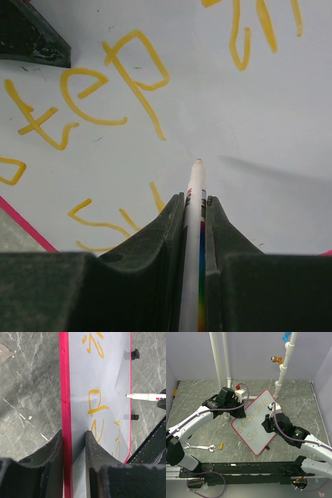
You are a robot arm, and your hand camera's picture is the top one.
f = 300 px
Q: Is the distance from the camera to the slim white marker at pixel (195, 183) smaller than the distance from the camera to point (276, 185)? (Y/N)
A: Y.
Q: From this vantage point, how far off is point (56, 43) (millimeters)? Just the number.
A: 170
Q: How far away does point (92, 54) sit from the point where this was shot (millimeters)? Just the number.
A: 179
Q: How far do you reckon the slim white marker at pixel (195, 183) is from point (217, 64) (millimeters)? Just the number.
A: 78
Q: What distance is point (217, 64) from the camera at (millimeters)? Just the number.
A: 180
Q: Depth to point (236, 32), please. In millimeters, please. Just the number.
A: 171
